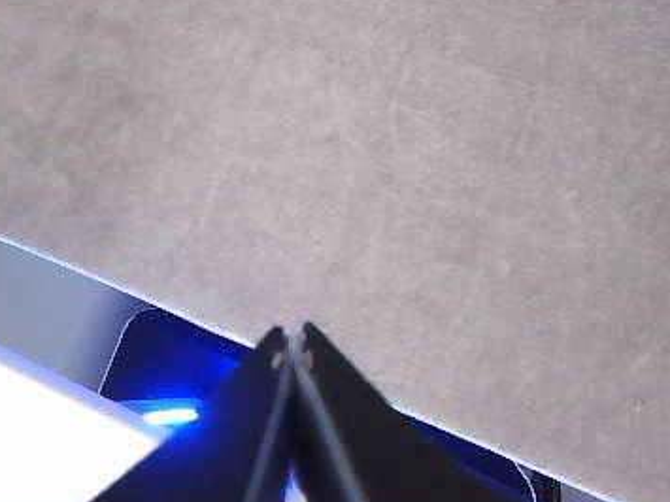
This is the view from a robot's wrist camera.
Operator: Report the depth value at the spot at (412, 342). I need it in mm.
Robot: ~337 millimeters
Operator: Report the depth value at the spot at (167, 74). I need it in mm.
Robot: ~368 millimeters
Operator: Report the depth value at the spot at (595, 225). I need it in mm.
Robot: ~322 millimeters
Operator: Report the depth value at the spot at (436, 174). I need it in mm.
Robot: ~337 millimeters
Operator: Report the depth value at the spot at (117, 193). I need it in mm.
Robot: ~372 millimeters
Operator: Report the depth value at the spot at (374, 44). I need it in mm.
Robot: ~346 millimeters
